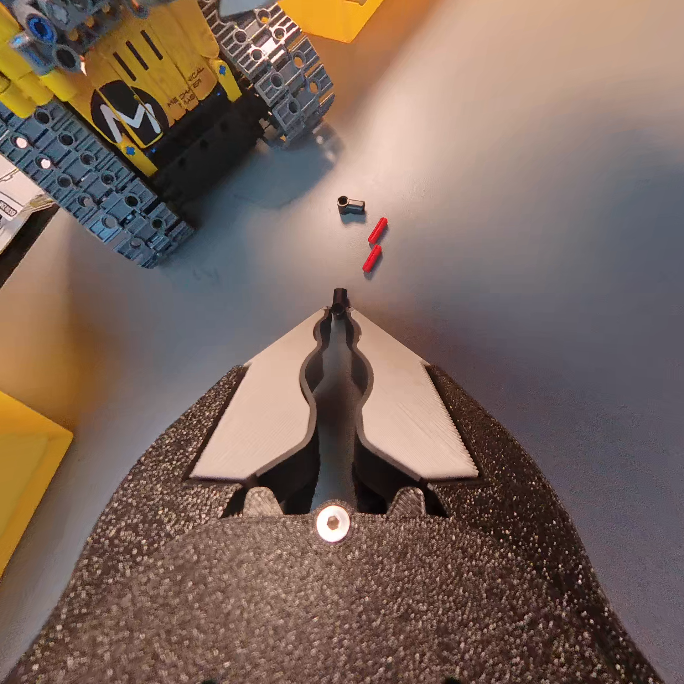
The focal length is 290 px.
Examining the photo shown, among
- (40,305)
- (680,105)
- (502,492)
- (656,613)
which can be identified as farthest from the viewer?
(40,305)

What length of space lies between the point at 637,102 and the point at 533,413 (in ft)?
0.58

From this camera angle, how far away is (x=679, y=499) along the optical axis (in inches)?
4.34

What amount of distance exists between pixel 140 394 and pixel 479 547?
7.32 inches

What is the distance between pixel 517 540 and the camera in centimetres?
5.4

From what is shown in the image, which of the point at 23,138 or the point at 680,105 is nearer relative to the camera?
the point at 23,138

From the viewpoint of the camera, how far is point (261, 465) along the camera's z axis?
0.215 feet

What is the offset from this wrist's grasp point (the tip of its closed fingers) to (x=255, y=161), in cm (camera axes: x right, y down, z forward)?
(-5.9, -10.9, 4.4)

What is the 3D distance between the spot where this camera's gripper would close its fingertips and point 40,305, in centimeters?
21.8

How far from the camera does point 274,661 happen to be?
0.04 meters

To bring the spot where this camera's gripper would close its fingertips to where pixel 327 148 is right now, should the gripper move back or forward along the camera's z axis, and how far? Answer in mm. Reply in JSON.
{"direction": "forward", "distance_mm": 34}

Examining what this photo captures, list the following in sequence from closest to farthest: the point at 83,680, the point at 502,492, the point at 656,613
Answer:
1. the point at 83,680
2. the point at 502,492
3. the point at 656,613

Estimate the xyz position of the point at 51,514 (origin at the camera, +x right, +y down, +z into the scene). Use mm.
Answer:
(-163, 97, 161)

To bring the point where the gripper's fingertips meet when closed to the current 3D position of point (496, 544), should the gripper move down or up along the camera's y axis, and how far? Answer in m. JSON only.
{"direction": "down", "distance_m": 0.049}

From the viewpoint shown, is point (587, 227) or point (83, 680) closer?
point (83, 680)

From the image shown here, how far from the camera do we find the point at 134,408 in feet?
0.55

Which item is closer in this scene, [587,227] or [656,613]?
[656,613]

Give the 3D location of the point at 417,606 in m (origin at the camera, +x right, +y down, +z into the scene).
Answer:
(0.011, 0.039, 0.043)

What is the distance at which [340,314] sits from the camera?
15.3 centimetres

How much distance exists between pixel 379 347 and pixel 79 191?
0.549ft

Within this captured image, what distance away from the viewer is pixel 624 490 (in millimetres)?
114

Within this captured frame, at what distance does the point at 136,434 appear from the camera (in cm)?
16.3

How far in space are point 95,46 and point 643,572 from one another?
0.30 meters

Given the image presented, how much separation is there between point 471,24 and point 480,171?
0.12 meters

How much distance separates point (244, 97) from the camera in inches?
6.39

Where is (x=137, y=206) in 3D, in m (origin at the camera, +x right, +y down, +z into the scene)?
(-0.109, -0.072, 0.153)

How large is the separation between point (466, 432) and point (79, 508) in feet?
0.68
